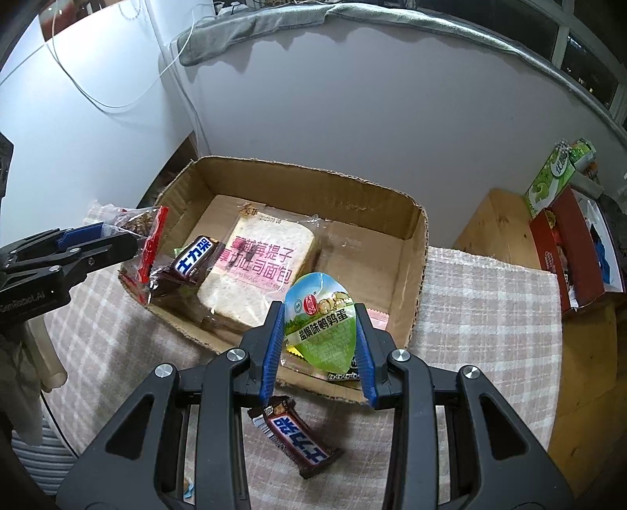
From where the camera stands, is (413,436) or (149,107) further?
(149,107)

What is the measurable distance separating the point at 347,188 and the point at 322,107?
430mm

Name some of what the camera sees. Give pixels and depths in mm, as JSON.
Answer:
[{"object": "cardboard box", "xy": [314, 181], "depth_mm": 226}, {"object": "green egg packet", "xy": [319, 326], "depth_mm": 108}]

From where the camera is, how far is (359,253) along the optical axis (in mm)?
234

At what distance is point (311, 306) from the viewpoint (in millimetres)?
112

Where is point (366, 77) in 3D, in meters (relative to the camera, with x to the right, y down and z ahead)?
(0.116, -0.382, 0.435)

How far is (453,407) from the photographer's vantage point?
0.060 m

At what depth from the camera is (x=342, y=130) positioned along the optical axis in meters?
0.581

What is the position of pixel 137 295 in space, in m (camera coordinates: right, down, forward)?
(-0.153, 0.041, 0.165)

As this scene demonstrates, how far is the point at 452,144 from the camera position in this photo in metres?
0.522

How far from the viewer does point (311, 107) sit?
53.8cm

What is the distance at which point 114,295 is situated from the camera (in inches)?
9.30

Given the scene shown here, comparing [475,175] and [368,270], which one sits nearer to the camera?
[368,270]

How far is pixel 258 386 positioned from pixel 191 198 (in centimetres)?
25.5

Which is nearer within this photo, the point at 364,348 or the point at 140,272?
the point at 364,348

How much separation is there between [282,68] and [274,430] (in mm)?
643

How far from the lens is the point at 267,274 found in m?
0.195
